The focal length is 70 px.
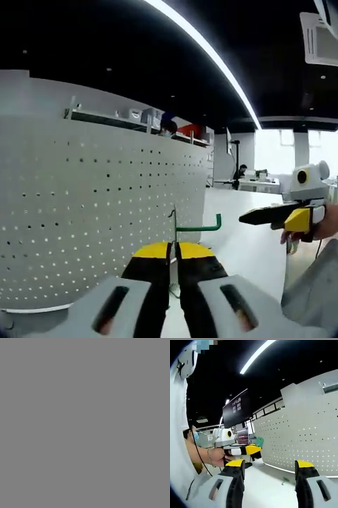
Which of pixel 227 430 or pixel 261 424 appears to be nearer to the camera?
pixel 227 430

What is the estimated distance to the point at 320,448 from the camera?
0.19 m

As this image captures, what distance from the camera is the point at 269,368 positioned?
1.91 metres

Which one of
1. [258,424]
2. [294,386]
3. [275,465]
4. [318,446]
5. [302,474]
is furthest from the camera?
[294,386]

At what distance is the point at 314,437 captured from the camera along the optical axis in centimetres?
21.9

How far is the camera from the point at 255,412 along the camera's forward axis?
17.810 ft

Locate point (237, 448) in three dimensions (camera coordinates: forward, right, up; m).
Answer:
(0.223, -0.054, -0.078)

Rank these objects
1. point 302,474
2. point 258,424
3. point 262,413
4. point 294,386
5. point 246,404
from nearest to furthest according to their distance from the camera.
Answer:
point 302,474 < point 258,424 < point 246,404 < point 294,386 < point 262,413

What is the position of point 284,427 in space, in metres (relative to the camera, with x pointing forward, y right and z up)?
(0.351, 0.150, -0.018)

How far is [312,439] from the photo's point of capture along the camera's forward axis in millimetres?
228

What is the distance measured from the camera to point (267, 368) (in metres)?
1.88

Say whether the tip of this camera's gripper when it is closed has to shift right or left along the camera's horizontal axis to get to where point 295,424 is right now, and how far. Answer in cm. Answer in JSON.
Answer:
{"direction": "right", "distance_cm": 14.8}

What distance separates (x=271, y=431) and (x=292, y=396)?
9.131 ft

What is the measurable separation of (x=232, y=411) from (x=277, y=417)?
0.72 m

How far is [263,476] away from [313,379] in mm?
3121

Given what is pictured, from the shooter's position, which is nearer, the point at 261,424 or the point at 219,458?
the point at 219,458

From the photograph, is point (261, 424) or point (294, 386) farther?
point (294, 386)

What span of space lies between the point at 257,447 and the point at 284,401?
3.10 metres

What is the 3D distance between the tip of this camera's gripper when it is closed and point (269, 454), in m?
0.40

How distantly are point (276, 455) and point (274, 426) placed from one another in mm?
191

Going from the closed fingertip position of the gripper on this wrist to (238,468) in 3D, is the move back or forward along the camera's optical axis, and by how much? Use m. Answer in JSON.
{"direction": "back", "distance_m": 0.040}

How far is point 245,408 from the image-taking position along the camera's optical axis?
791 mm

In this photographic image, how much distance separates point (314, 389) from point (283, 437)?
106.65 inches

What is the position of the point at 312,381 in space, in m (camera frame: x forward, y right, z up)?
(1.747, 2.020, 1.614)

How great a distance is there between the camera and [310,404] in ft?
0.71

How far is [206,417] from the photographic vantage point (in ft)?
15.10

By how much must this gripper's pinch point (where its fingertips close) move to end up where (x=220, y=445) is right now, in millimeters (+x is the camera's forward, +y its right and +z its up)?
(122, -160, -18)
